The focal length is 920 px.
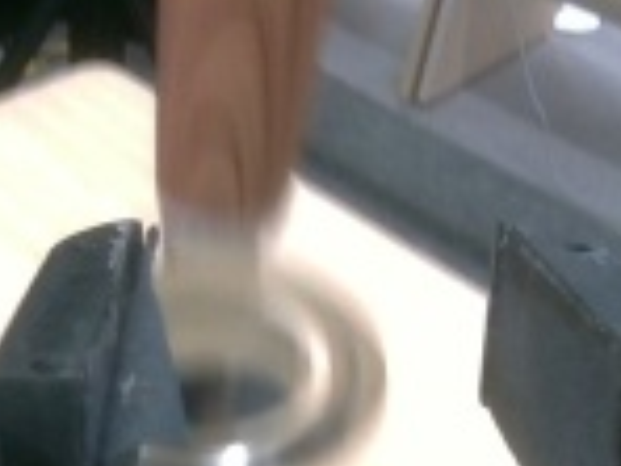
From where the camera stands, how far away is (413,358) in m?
0.497

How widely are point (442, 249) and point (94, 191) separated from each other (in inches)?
36.28

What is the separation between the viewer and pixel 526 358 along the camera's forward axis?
9.3 centimetres

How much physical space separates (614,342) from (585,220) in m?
1.486

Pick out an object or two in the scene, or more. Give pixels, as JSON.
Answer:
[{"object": "blurred ring", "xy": [291, 367]}]

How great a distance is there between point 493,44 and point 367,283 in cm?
133.5

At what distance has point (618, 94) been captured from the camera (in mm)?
1812

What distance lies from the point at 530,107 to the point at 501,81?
0.090 meters

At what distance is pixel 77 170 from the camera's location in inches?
22.60

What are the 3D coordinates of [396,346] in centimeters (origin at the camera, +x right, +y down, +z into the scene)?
(4.6, 6.1, 50.2)

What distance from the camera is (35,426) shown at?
70 mm

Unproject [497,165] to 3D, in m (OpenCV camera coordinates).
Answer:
(0.316, -0.115, 1.593)

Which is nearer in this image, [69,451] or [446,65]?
[69,451]

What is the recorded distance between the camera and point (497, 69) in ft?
6.002

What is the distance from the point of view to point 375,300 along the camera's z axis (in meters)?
0.527

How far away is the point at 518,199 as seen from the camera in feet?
5.015
